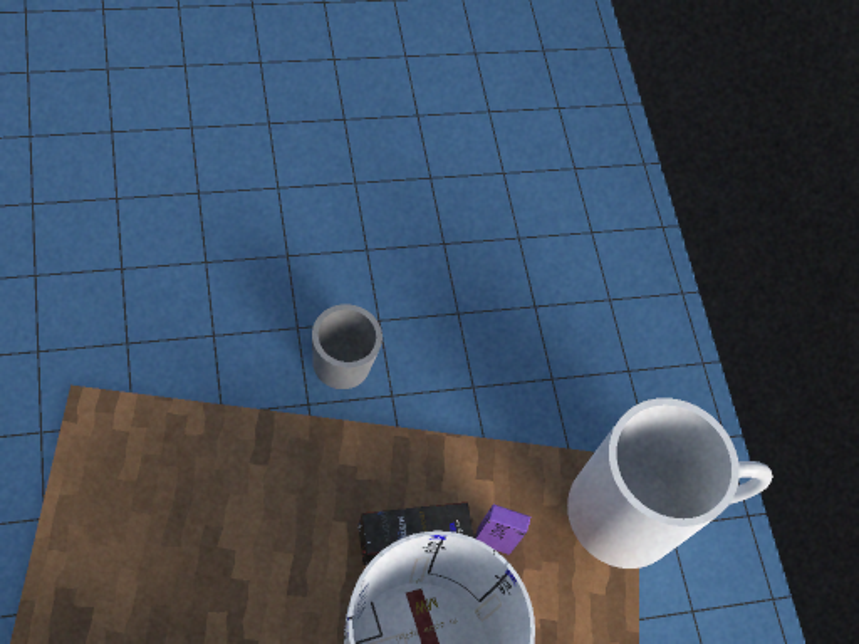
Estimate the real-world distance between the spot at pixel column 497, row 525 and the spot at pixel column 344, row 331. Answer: 7 inches
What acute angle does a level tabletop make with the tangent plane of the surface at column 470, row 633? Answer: 0 degrees
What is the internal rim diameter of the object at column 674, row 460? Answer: 3 inches
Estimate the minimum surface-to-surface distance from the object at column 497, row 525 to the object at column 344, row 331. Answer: 5 inches
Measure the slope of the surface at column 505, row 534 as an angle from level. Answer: 89 degrees
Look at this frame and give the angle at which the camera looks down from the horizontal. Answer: 62 degrees
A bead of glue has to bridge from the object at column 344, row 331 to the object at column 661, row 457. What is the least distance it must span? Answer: 6 inches
